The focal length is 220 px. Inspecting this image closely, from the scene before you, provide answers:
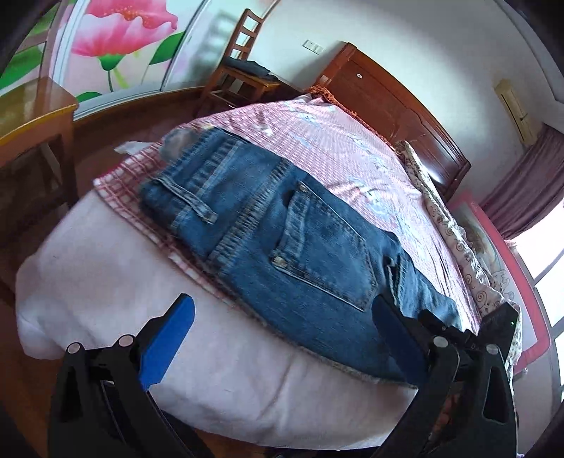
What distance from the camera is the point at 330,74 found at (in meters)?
1.39

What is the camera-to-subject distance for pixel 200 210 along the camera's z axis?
0.15m

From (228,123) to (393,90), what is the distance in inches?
74.02

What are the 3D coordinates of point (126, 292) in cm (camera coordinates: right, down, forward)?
(-9.5, 3.4, 10.5)

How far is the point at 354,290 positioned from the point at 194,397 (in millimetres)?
170

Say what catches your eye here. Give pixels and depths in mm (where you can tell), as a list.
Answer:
- pink checked sheet [335, 140]
- patterned quilt [458, 246]: 777 mm
- wooden chair [257, 81]: 1038 mm
- wooden table [35, 116]
- wooden headboard [405, 102]: 1433 mm

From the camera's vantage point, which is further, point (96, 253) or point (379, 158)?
point (379, 158)

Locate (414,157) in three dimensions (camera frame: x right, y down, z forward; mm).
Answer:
(971, -579, 1299)

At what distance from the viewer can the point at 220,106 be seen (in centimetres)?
125.5

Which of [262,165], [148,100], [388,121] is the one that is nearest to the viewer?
[262,165]

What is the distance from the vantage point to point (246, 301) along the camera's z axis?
13.4 centimetres

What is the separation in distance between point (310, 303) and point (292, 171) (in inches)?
5.83

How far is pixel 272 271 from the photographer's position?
0.15 meters

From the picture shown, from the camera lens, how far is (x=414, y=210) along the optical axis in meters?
0.77

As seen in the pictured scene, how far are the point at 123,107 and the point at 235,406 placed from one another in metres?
1.34

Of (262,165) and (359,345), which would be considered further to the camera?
(262,165)

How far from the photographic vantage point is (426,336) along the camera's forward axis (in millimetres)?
66

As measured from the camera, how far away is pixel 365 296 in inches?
8.26
